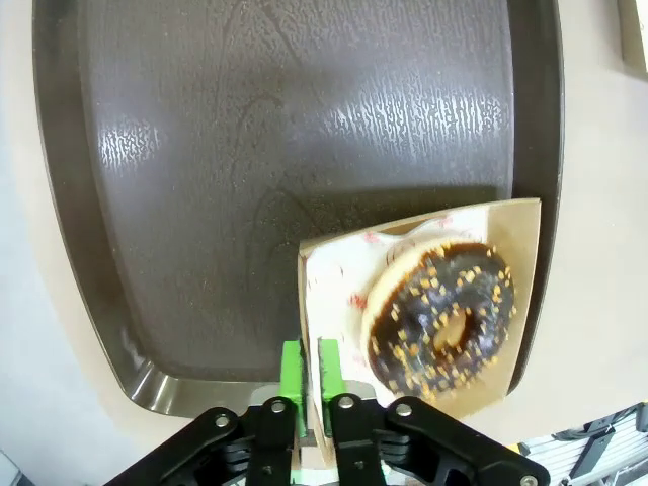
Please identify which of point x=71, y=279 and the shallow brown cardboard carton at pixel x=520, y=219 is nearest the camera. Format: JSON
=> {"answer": "shallow brown cardboard carton at pixel x=520, y=219"}
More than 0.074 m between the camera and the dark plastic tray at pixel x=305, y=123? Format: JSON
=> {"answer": true}
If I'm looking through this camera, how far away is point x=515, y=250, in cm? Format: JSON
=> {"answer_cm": 17.9}
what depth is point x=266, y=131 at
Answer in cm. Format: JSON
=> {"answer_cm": 18.3}
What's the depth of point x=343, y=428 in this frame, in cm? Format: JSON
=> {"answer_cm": 9.0}
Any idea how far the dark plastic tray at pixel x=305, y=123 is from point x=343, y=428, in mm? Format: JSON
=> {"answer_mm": 145}
